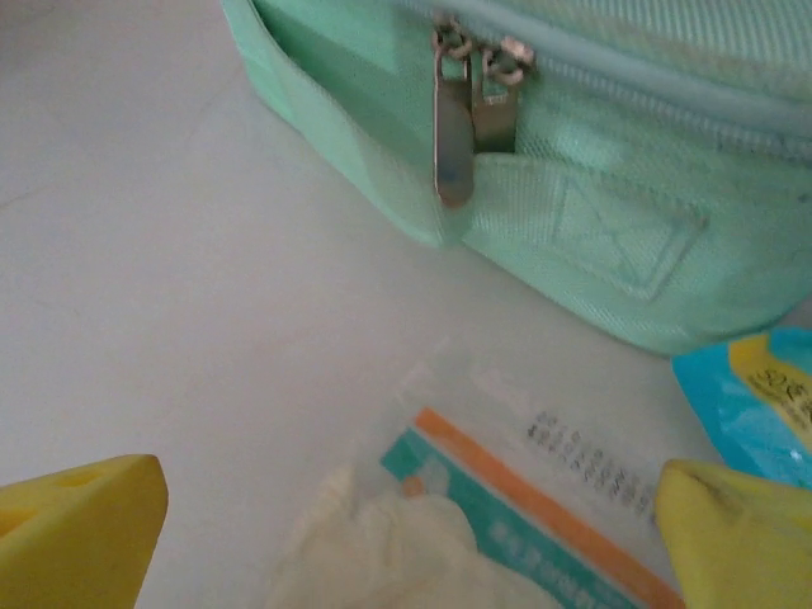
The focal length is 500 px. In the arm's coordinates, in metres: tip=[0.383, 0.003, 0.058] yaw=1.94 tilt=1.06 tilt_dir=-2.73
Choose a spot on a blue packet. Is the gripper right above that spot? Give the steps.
Blue packet: at (749, 395)
Spot straight below the gripper: (422, 521)
Error right in the picture ≈ 0.084 m
Error up in the picture ≈ 0.026 m
Picture right, in the arm's axes = (cos(yaw), sin(yaw)) = (cos(1.94), sin(1.94)) = (-0.361, 0.933)
Picture up, in the arm's axes = (-sin(yaw), cos(yaw)) = (-0.933, -0.361)
Move = error right × picture right + error up × picture up = 0.084 × (-0.361, 0.933) + 0.026 × (-0.933, -0.361) = (-0.055, 0.069) m
Target = tip + move = (0.383, 0.003) + (-0.055, 0.069) = (0.328, 0.072) m
Length of the move = √((-0.055)² + 0.069²) = 0.088 m
Lined up (within 0.02 m)? 0.088 ≥ 0.02, so no
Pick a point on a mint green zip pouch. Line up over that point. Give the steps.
Mint green zip pouch: at (596, 166)
Spot straight below the gripper: (422, 521)
Error right in the picture ≈ 0.041 m
Error up in the picture ≈ 0.060 m
Picture right, in the arm's axes = (cos(yaw), sin(yaw)) = (cos(1.94), sin(1.94)) = (-0.361, 0.933)
Picture up, in the arm's axes = (-sin(yaw), cos(yaw)) = (-0.933, -0.361)
Move = error right × picture right + error up × picture up = 0.041 × (-0.361, 0.933) + 0.060 × (-0.933, -0.361) = (-0.071, 0.017) m
Target = tip + move = (0.383, 0.003) + (-0.071, 0.017) = (0.312, 0.020) m
Length of the move = √((-0.071)² + 0.017²) = 0.073 m
Lined up already (within 0.02 m)? 0.073 ≥ 0.02, so no
